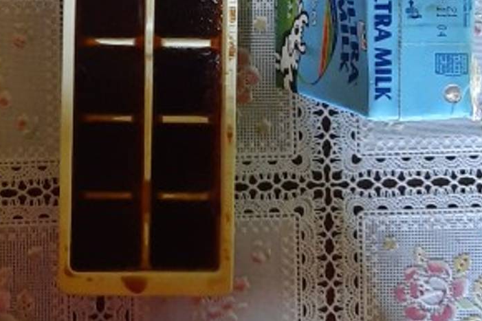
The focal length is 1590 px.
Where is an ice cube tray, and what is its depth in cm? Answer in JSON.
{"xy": [149, 40], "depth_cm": 67.4}
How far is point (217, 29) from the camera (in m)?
0.679
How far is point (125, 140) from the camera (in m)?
0.678
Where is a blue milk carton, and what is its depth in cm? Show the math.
Position in the image: (379, 34)
Endpoints: (276, 12), (470, 53)
Apparent size = √((470 - 276)² + (53 - 12)²) = 198 px
True size ≈ 7.8 cm
Distance from the camera = focal length × true size / apparent size = 1590 × 7.8 / 198 = 62.6 cm
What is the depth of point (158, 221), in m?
0.678
